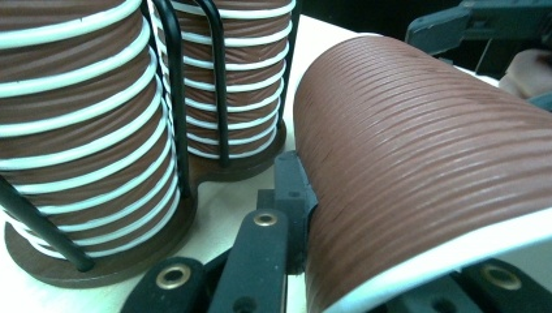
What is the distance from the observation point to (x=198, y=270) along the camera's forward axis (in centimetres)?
6.0

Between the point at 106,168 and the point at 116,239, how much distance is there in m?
0.049

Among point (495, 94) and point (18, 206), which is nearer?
point (495, 94)

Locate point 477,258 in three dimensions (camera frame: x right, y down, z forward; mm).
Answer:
(36, 18, 50)

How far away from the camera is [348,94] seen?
0.094 m

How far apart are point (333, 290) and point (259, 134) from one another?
0.516 feet

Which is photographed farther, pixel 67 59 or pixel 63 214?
pixel 63 214

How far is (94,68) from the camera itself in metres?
0.093

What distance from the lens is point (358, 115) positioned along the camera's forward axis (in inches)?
3.32

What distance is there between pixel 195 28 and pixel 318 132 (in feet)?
0.319

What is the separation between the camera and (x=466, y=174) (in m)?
0.057

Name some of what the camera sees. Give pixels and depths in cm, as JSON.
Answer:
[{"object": "holder", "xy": [176, 98], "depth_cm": 13.6}]

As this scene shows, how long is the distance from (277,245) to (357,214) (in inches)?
0.79

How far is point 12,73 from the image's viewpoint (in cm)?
8.1

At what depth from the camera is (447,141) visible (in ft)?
0.208

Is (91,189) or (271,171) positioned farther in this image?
(271,171)

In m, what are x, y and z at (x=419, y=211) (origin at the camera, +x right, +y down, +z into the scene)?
(0.029, 0.011, 0.057)

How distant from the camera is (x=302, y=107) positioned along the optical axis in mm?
125
